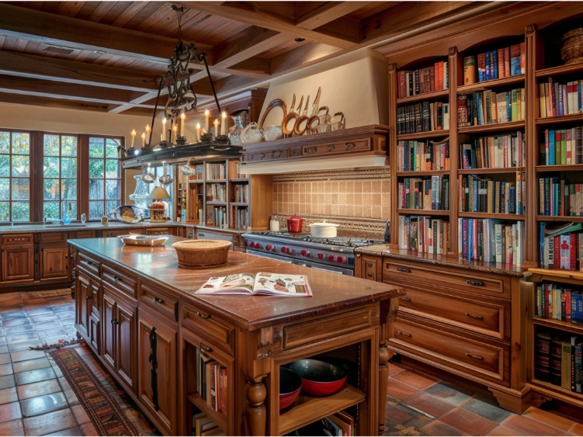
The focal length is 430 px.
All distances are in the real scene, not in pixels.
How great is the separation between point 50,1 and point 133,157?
141 centimetres

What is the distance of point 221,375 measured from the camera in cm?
195

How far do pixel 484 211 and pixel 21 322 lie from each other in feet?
15.3

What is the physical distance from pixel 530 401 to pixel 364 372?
153 cm

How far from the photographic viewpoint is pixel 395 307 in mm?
2242

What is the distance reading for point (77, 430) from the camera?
8.14ft

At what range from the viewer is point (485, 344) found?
10.0 feet

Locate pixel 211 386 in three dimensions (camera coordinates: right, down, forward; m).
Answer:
(-0.38, 0.79, 2.01)

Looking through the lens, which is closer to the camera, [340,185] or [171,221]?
[340,185]

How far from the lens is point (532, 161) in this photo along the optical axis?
9.83 ft

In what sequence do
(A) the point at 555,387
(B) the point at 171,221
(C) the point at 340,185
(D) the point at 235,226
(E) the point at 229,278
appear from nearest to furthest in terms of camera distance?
(E) the point at 229,278, (A) the point at 555,387, (C) the point at 340,185, (D) the point at 235,226, (B) the point at 171,221

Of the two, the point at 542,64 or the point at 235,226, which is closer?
the point at 542,64

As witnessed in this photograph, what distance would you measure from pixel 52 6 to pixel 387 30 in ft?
9.18

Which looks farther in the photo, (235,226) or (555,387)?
(235,226)

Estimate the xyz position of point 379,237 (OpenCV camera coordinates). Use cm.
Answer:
(88, 19, 449)

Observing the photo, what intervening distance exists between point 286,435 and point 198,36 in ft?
12.0

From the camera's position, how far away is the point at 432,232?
3642 mm

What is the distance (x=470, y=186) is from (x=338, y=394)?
2.03 metres

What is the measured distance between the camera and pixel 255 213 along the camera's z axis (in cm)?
567

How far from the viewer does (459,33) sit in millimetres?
3344

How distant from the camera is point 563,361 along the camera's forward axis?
291cm

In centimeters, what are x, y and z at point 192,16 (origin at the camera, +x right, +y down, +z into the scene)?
(-87, -175, 369)

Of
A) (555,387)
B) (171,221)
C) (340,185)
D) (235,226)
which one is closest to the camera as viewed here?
(555,387)
